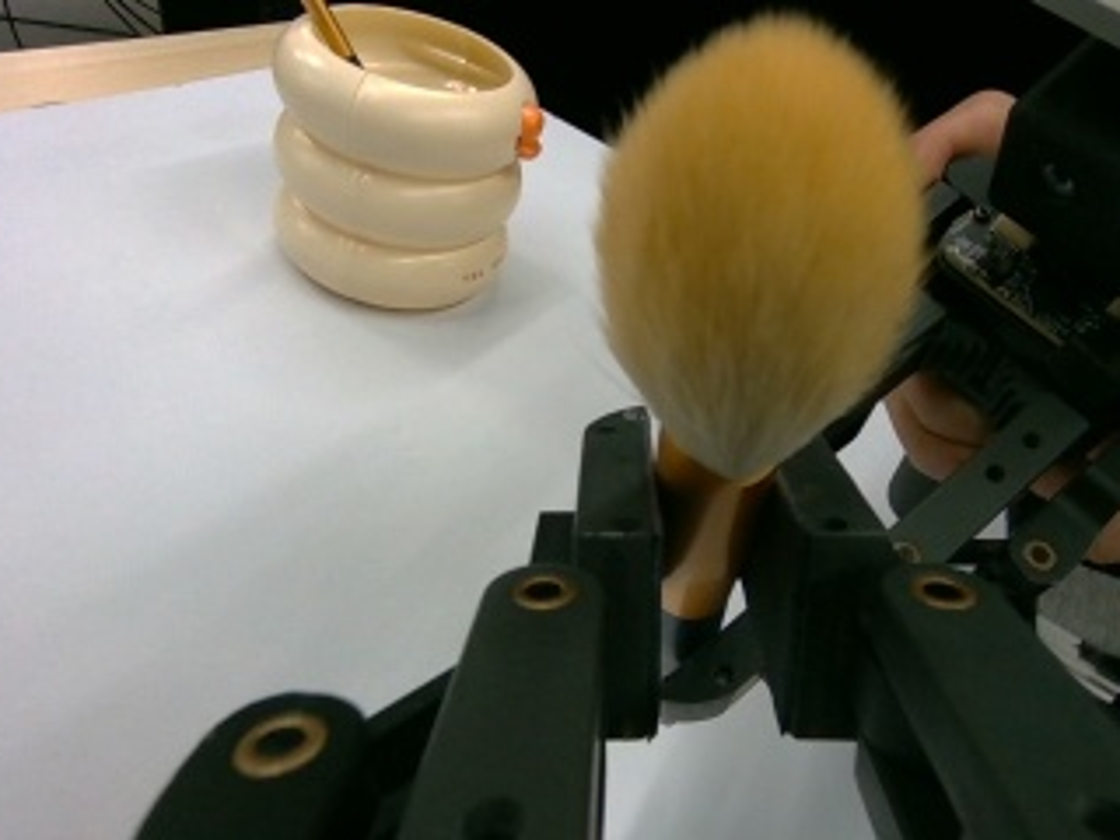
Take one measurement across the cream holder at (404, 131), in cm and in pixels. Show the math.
Real size ≈ 10.1 cm
Opposite edges: (274, 155), (530, 155)
Apparent size = 530 − 274 = 256 px
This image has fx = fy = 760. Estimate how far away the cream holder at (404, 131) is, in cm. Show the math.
Depth = focal length × real size / apparent size = 760 × 10.1 / 256 = 30.0 cm
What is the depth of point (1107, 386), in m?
0.134
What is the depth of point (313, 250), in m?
0.315
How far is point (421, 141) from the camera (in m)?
0.279
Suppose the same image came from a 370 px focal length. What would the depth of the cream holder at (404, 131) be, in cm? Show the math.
Depth = focal length × real size / apparent size = 370 × 10.1 / 256 = 14.6 cm
